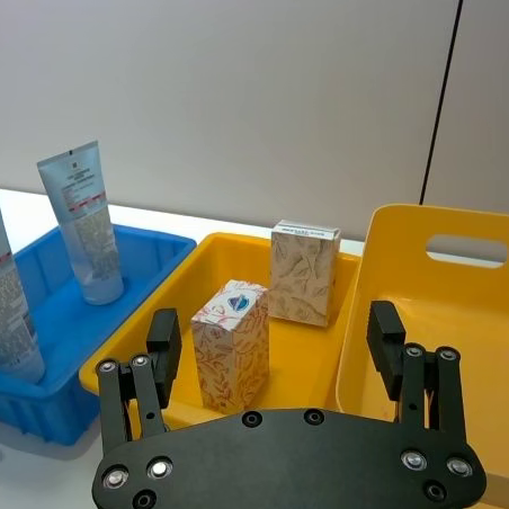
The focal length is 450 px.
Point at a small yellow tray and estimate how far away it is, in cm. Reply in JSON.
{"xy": [303, 349], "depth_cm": 44.4}
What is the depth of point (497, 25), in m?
0.460
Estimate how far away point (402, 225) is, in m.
0.463
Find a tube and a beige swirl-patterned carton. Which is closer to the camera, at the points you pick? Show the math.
Tube: pixel (70, 175), depth ≈ 43.4 cm
Beige swirl-patterned carton: pixel (230, 329), depth ≈ 31.8 cm
Depths: 31.8 < 43.4
Answer: beige swirl-patterned carton
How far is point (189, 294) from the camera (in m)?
0.465
